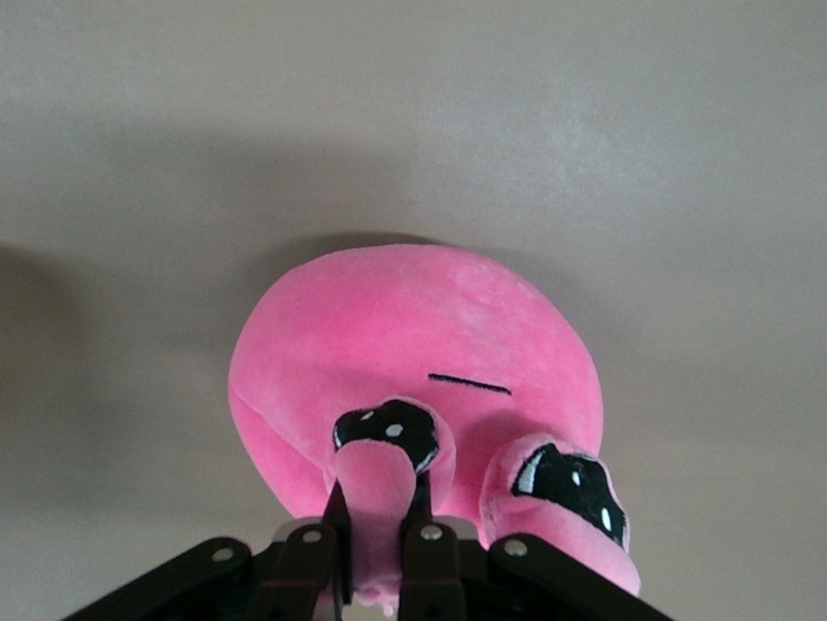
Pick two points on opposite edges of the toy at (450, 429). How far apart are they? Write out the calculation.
True span ≈ 15.5 cm
Endpoints: (258, 470), (600, 398)
Span in pixels = √((600 − 258)² + (470 − 398)²) = 349 px
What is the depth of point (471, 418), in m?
0.183
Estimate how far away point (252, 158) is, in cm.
28.2
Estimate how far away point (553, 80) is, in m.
0.270
